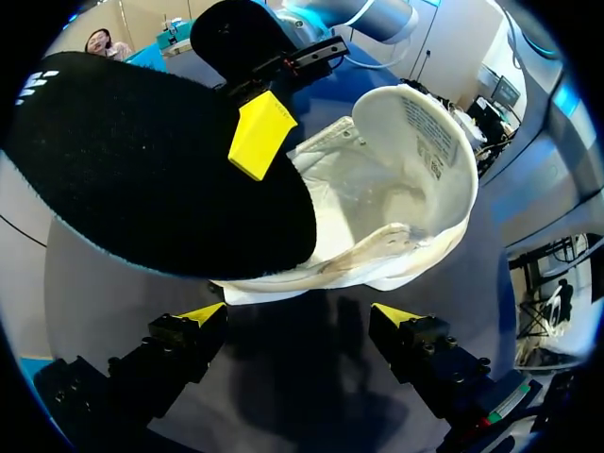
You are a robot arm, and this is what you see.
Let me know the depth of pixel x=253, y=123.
7.6 cm

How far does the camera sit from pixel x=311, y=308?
17.9 cm

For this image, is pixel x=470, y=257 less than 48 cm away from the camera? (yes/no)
yes

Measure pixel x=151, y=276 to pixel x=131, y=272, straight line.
3.7 cm

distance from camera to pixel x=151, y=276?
17.8 cm

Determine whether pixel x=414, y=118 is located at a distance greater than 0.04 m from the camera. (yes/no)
yes

